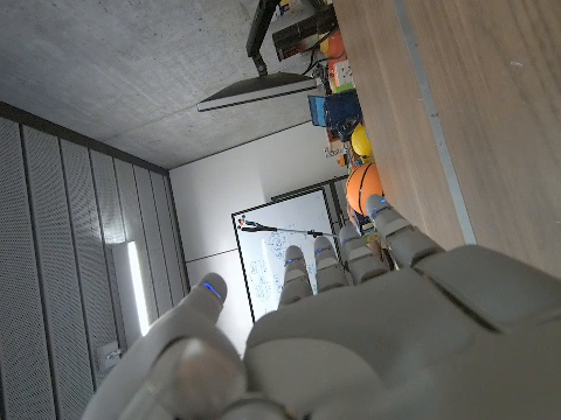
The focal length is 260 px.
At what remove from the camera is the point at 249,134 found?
93.44 inches

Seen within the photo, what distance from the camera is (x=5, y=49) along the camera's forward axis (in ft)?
3.539

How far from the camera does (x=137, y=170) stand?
85.29 inches

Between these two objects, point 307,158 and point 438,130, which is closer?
point 438,130

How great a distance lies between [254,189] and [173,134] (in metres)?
0.799

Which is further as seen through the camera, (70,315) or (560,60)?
(70,315)

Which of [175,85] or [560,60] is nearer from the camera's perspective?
[560,60]

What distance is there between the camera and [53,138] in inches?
60.40

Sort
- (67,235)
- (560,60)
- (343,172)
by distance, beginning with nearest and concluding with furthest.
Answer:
(560,60) → (67,235) → (343,172)

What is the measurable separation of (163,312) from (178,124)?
4.427 feet

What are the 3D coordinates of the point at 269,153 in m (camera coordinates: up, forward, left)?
(0.483, 2.448, 0.107)

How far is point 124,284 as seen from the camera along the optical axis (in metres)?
1.676

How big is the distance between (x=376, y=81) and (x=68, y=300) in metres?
1.731

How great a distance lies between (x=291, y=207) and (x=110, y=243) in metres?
1.300

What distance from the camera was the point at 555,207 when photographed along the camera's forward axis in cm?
14.0

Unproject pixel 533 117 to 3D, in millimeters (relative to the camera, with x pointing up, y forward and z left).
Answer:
(45, 142, -134)

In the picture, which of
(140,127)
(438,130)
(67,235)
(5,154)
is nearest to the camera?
(438,130)

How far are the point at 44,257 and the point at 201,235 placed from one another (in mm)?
1242

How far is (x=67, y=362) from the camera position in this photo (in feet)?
4.173

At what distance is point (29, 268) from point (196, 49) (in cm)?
129.4

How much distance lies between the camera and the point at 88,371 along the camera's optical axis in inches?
53.38

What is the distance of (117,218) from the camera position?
72.35 inches

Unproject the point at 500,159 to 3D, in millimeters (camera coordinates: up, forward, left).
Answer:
(30, 172, -143)
